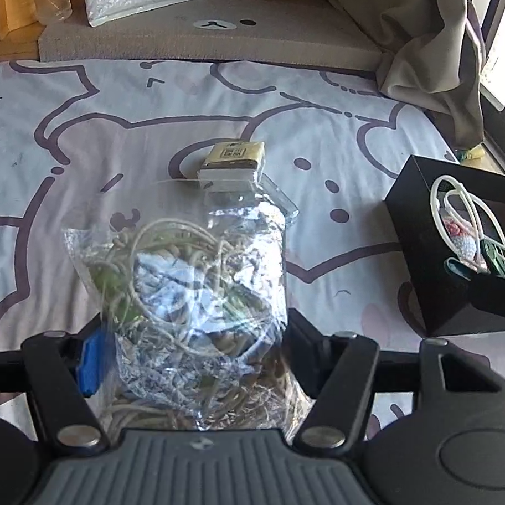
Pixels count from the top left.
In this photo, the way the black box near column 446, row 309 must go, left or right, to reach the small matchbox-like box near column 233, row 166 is left.
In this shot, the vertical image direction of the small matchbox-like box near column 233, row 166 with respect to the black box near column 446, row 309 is up.
